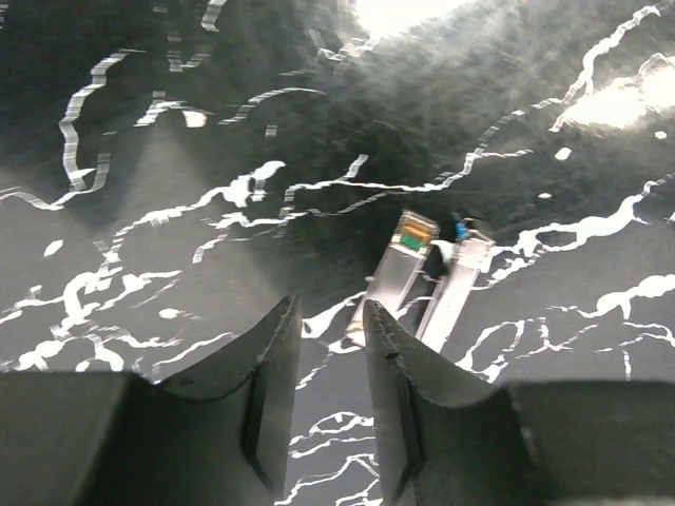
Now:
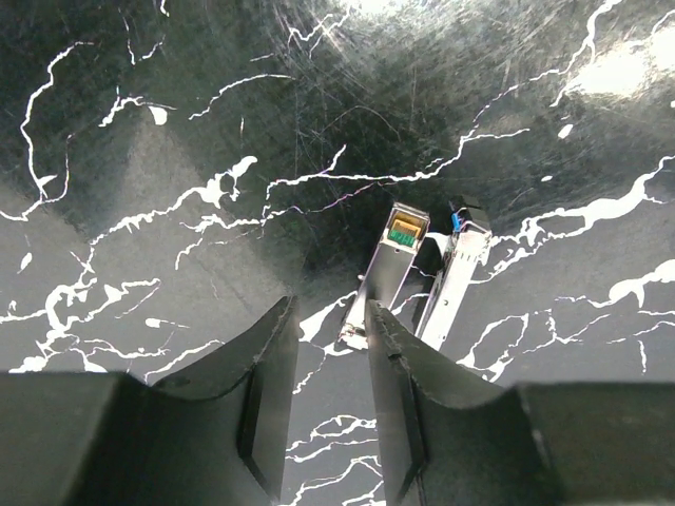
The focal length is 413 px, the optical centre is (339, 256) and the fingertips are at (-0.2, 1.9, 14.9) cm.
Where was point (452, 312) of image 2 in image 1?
[454, 316]
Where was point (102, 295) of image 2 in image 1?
[121, 285]
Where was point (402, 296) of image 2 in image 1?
[407, 298]
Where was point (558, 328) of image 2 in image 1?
[550, 335]
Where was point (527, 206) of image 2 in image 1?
[526, 219]
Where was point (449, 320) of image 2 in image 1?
[451, 324]
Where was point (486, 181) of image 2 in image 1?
[490, 195]
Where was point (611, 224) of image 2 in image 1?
[601, 240]
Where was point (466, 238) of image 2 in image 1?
[470, 246]
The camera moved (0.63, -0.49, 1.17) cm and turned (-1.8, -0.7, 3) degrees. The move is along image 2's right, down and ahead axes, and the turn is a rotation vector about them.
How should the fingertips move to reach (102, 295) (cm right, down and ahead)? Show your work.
In image 1: (121, 285)
Lens distortion: small
Without the rotation = (121, 285) rotated by (1.8, 0.7, -3) degrees = (129, 283)
Shift in x = 129 - 102 = 27 px
Pixels from centre = 129 - 339 = -210 px
Depth = (focal length * move right - pixels from centre * move ahead) / shift = (413 * 0.63 - (-210) * 1.17) / 27 = (260.19 - (-245.7)) / 27 = 505.89 / 27 = 18.7 cm
Right of the camera = (x - centre x) * depth / focal length = (102 - 339) * 18.7 / 413 = -10.7 cm
Down from the camera = (y - centre y) * depth / focal length = (295 - 256) * 18.7 / 413 = 1.8 cm
Offset = (right, down, depth) - fingertips = (-10.7, 1.8, 18.7) - (-0.2, 1.9, 14.9) = (-10.5, -0.1, 3.8) cm
Would the fingertips close on that exact spot? no
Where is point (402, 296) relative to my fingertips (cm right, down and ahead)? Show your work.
In image 1: (407, 298)
Lens distortion: small
Without the rotation = (407, 298) rotated by (1.8, 0.7, -3) degrees = (414, 281)
Shift in y = 281 - 296 = -15 px
Pixels from centre = 281 - 256 = 25 px
Depth = (focal length * move down - pixels from centre * move ahead) / shift = (413 * (-0.49) - 25 * 1.17) / (-15) = (-202.37 - 29.25) / (-15) = -231.62 / (-15) = 15.4 cm
Right of the camera = (x - centre x) * depth / focal length = (402 - 339) * 15.4 / 413 = 2.3 cm
Down from the camera = (y - centre y) * depth / focal length = (296 - 256) * 15.4 / 413 = 1.5 cm
Offset = (right, down, depth) - fingertips = (2.3, 1.5, 15.4) - (-0.2, 1.9, 14.9) = (2.5, -0.4, 0.5) cm
Would the fingertips close on that exact spot? maybe
